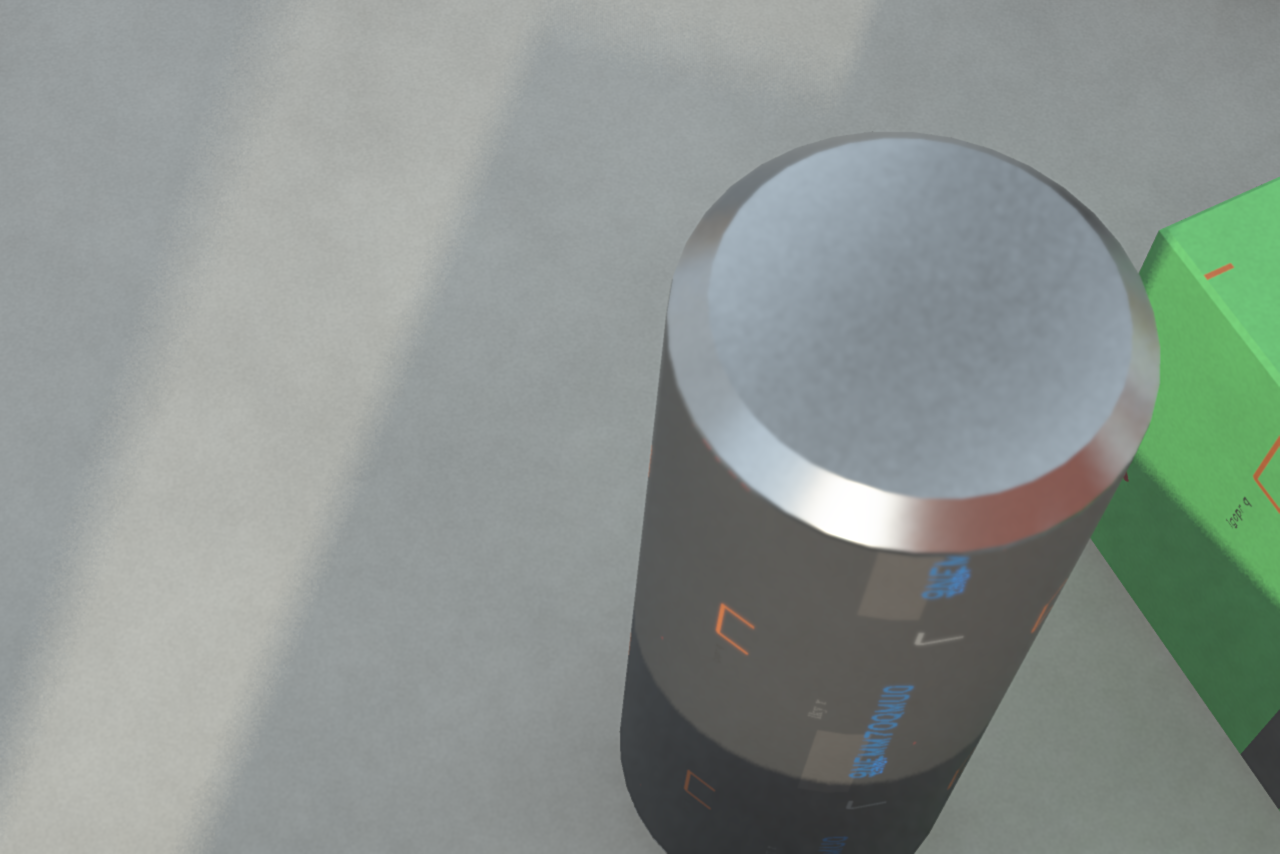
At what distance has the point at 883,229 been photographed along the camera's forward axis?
0.726 feet

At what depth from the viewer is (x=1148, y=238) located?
15.24 inches

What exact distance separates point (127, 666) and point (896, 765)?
137 mm

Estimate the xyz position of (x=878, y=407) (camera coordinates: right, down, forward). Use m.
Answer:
(0.024, -0.002, 0.210)

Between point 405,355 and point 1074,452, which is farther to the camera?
point 405,355

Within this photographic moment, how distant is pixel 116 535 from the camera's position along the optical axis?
347mm

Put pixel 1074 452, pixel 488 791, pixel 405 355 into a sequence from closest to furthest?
pixel 1074 452
pixel 488 791
pixel 405 355

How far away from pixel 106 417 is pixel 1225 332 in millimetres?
188

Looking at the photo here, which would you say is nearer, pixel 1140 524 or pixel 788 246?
pixel 788 246

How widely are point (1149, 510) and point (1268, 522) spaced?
0.033 metres

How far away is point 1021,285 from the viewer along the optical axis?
0.717 ft

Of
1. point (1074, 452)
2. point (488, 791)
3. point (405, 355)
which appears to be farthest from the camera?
point (405, 355)

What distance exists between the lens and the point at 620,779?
12.98 inches

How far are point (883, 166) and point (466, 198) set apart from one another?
170mm

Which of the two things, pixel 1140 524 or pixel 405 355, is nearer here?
pixel 1140 524

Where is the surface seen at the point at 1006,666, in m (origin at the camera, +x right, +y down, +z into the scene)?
(0.045, 0.029, 0.249)

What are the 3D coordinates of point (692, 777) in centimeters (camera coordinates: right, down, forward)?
(0.7, 4.9, 28.5)

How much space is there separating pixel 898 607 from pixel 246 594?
15.5 cm

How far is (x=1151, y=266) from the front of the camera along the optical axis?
11.86 inches

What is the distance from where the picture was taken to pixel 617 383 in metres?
0.366

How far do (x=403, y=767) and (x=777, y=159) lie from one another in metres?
0.141

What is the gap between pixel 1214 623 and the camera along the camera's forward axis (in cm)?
32.7

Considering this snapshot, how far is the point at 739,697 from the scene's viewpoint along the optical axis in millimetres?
253
